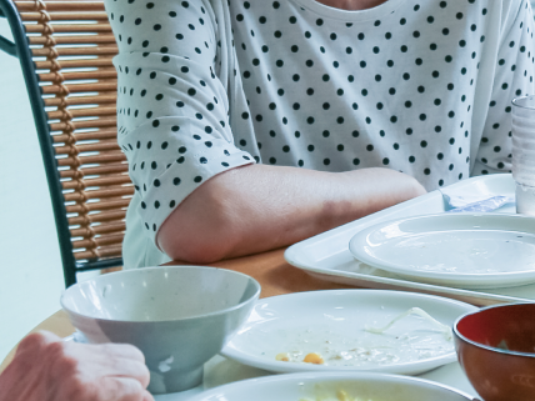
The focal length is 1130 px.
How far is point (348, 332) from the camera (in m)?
1.20
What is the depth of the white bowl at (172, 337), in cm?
114.9
